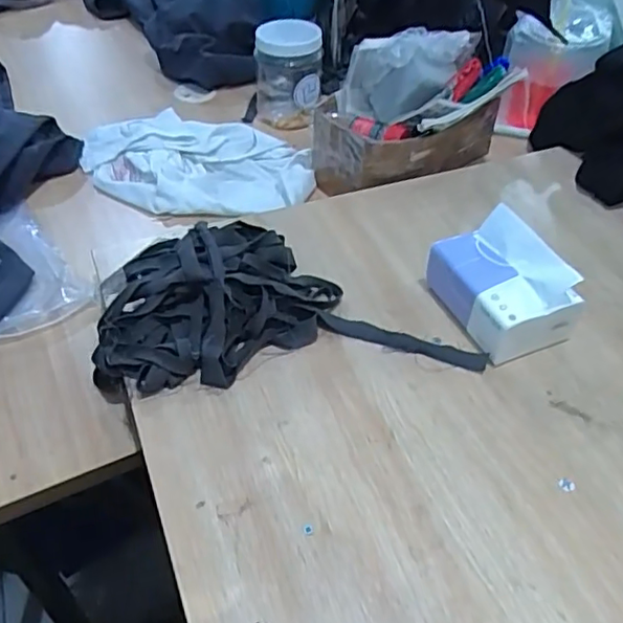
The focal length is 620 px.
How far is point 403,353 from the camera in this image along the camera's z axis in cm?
57.2

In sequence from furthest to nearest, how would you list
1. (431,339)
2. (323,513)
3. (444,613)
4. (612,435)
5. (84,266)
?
1. (84,266)
2. (431,339)
3. (612,435)
4. (323,513)
5. (444,613)

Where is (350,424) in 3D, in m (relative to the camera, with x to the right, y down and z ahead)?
(0.032, 0.094, 0.516)

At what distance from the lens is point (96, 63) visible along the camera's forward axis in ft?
3.482

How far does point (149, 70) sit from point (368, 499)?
2.714 ft

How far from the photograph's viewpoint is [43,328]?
0.627 m

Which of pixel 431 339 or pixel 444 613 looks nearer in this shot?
pixel 444 613

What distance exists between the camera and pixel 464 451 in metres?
0.504

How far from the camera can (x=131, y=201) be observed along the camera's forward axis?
0.787 meters

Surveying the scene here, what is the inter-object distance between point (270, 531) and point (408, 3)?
82.4cm

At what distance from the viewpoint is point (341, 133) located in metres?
0.755

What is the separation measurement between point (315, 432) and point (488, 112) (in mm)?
527

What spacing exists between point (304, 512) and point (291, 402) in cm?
10.0

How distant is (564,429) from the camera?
20.50 inches

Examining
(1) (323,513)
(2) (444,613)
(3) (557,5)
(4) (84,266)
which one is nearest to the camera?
(2) (444,613)

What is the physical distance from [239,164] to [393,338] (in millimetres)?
373

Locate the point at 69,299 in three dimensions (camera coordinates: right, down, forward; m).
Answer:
(-0.251, -0.011, 0.638)

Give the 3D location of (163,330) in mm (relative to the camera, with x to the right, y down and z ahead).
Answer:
(-133, 17, 553)

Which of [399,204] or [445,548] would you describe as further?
[399,204]

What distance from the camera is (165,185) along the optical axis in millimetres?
765

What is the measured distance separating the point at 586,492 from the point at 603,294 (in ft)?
0.758

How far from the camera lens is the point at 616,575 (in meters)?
0.440

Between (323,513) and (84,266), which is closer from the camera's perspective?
(323,513)
